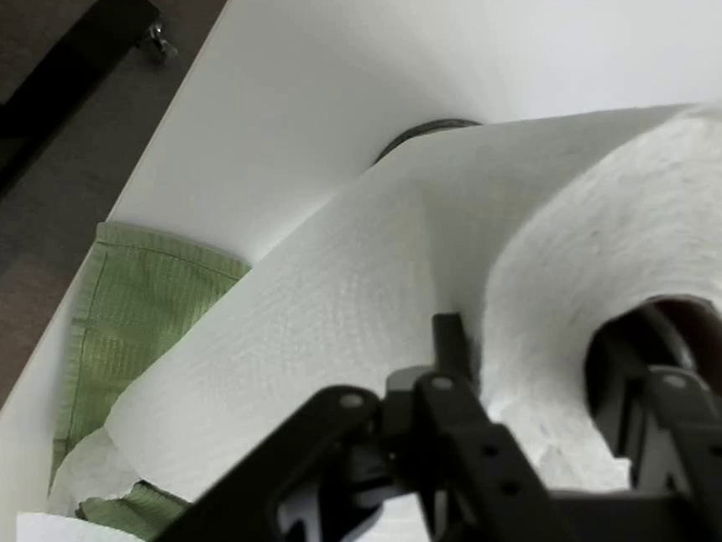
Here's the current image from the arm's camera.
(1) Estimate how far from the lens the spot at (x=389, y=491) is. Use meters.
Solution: about 0.120 m
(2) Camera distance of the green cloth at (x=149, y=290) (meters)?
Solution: about 0.426 m
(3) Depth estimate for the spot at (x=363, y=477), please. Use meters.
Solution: about 0.117 m
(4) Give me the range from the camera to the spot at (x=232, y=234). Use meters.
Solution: about 0.433 m
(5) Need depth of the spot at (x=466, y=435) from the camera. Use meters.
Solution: about 0.099 m
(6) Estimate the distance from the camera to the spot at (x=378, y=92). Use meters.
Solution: about 0.425 m
